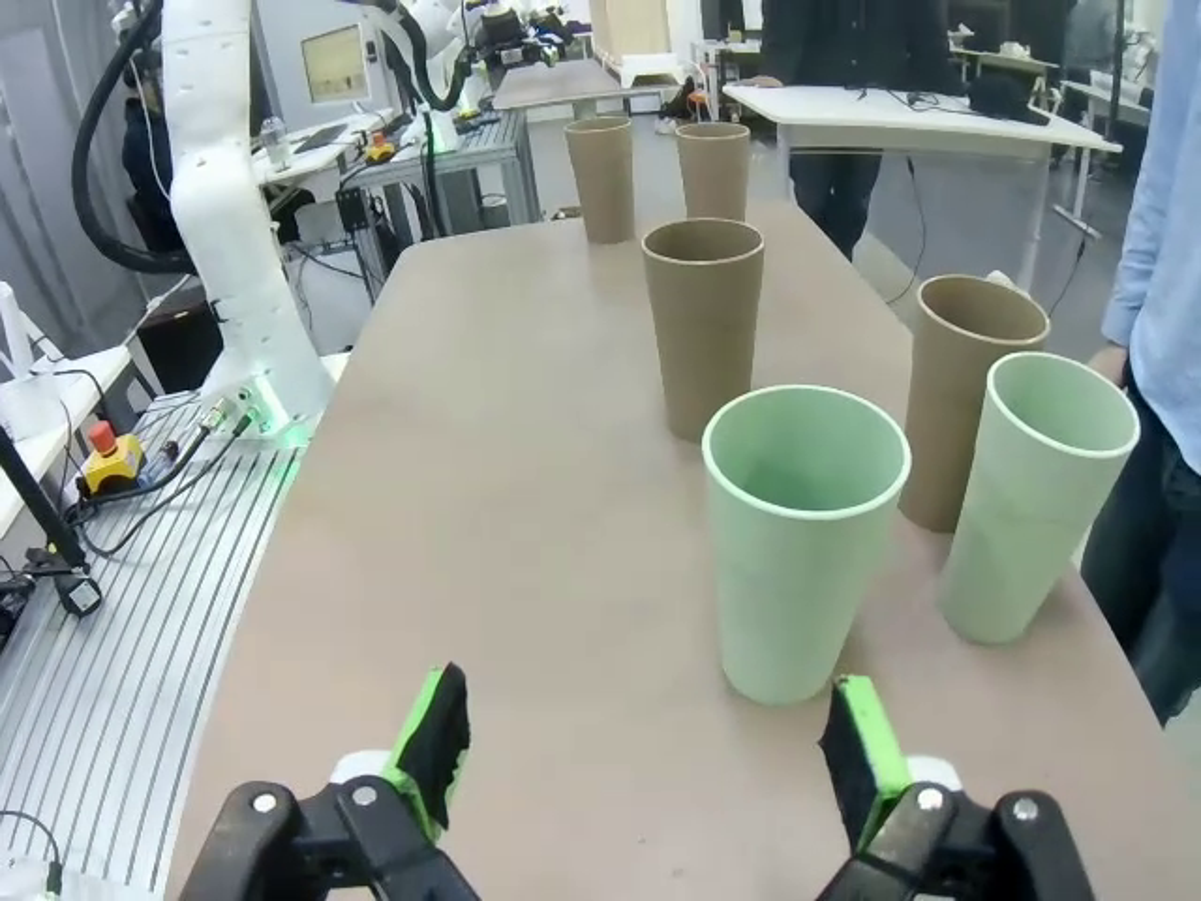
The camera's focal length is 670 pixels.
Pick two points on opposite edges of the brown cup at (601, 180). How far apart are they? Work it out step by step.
Physical size ≈ 7.1 cm
Edges: (576, 181), (631, 179)
Size in the image = sqrt((631 - 576)^2 + (181 - 179)^2) = 55 px
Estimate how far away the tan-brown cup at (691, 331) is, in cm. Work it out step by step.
Physical size ≈ 7.2 cm
Edges: (655, 331), (755, 331)
Size in the image = 755 - 655 = 100 px
Distance from the camera = focal length * physical size / size in the image = 670 * 7.2 / 100 = 48.2 cm
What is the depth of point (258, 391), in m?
0.82
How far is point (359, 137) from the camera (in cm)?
238.2
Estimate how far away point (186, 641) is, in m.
0.60
